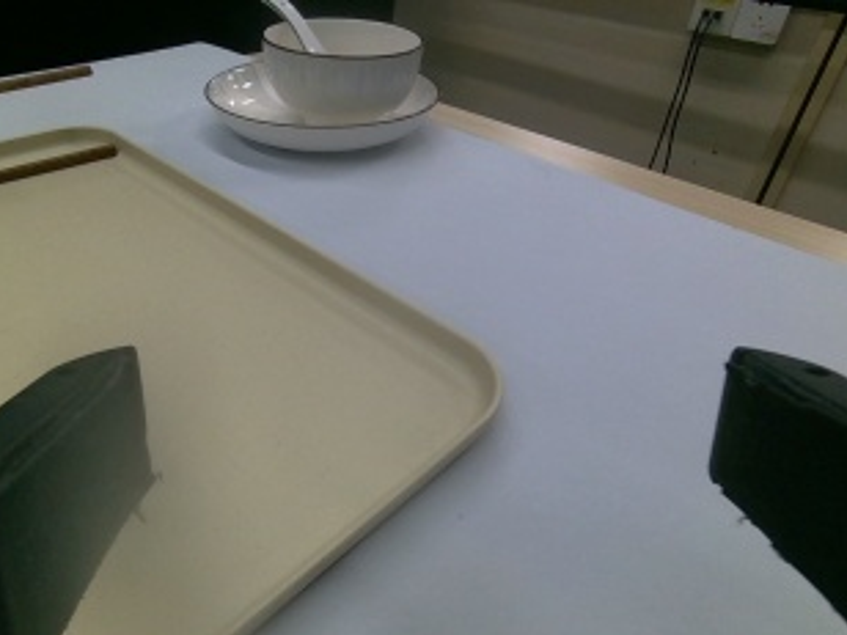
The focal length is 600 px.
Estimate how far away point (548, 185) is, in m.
0.41
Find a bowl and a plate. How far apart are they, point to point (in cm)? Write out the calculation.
Bowl: pixel (345, 83), depth ≈ 41.0 cm
Plate: pixel (353, 136), depth ≈ 41.3 cm
Difference across the image ≈ 3.6 cm
Depth difference = 41.3 - 41.0 = 0.3 cm
Straight-line distance = √(difference across the image² + depth difference²) = √(3.6² + 0.3²) = 3.6 cm
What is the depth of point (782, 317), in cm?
30.1
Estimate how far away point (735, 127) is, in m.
1.30
